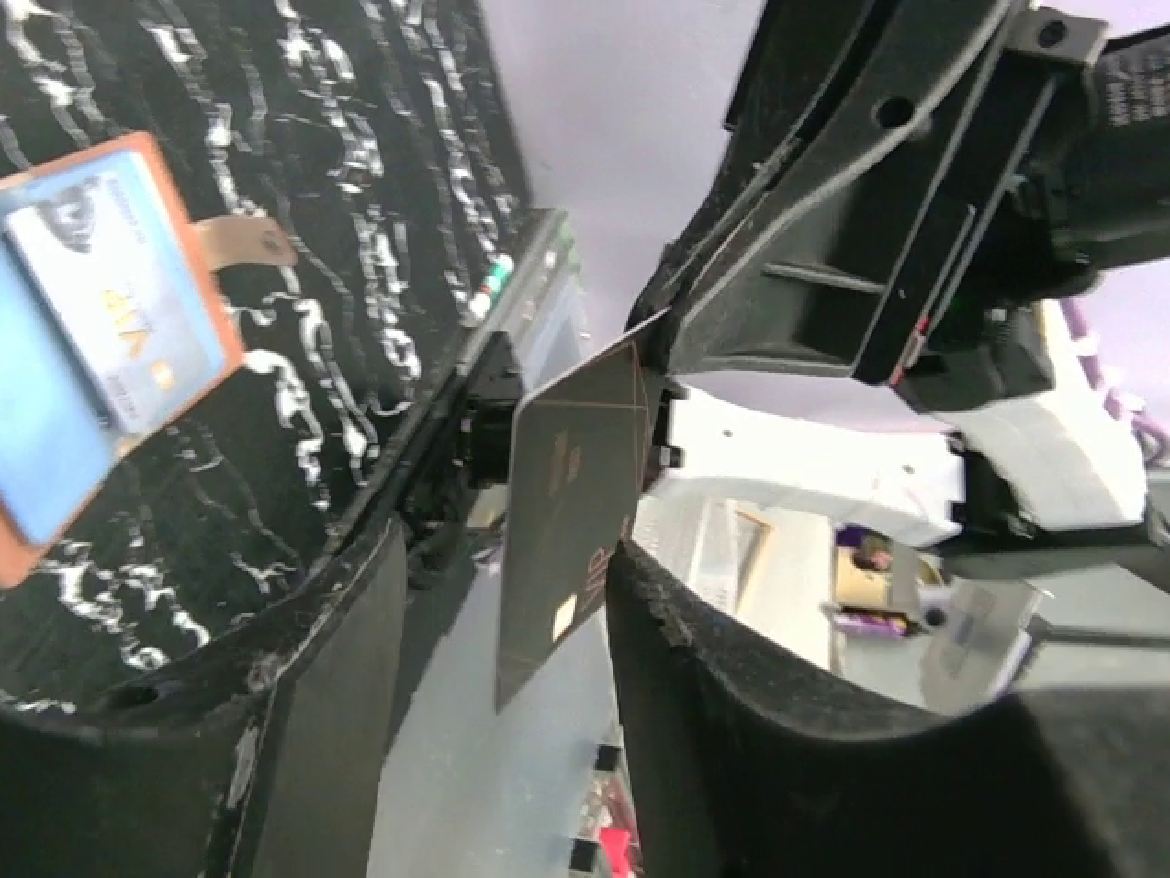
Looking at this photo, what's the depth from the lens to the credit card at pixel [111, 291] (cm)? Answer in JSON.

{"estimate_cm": 28.9}

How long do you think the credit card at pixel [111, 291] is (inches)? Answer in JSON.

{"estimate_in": 3.4}

